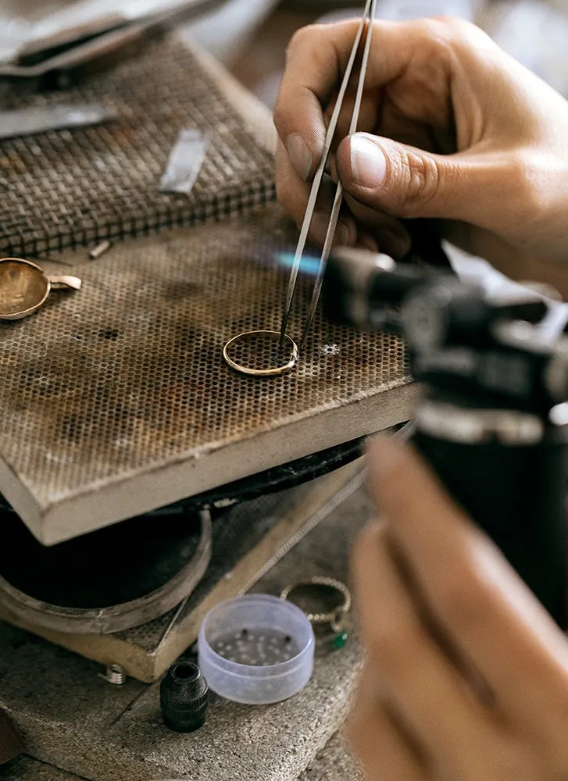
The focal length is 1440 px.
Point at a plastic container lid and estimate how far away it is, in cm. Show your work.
Position in the image: (256, 649)
Opposite edges: (198, 647), (312, 650)
Size in the image = sqrt((312 - 198)^2 + (650 - 647)^2) = 114 px
Actual size ≈ 3.1 cm
Distance = focal length * actual size / size in the image = 1440 * 3.1 / 114 = 39.2 cm
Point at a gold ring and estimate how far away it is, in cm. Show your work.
Position in the image: (262, 371)
Opposite edges: (223, 353), (298, 358)
Size in the image = sqrt((298 - 223)^2 + (358 - 353)^2) = 75 px
Actual size ≈ 1.9 cm
Distance = focal length * actual size / size in the image = 1440 * 1.9 / 75 = 36.5 cm
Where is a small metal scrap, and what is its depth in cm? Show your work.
Position in the image: (185, 162)
Opposite edges: (171, 192), (199, 130)
Size in the image = sqrt((199 - 171)^2 + (192 - 130)^2) = 68 px
Actual size ≈ 2.1 cm
Distance = focal length * actual size / size in the image = 1440 * 2.1 / 68 = 44.5 cm
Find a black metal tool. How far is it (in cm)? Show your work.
Position in the image: (183, 697)
Opposite edges: (183, 661), (184, 732)
Size in the image = sqrt((184 - 183)^2 + (732 - 661)^2) = 71 px
Actual size ≈ 1.8 cm
Distance = focal length * actual size / size in the image = 1440 * 1.8 / 71 = 36.5 cm
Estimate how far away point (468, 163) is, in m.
0.380
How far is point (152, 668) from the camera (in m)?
0.381
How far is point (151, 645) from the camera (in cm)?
37.9
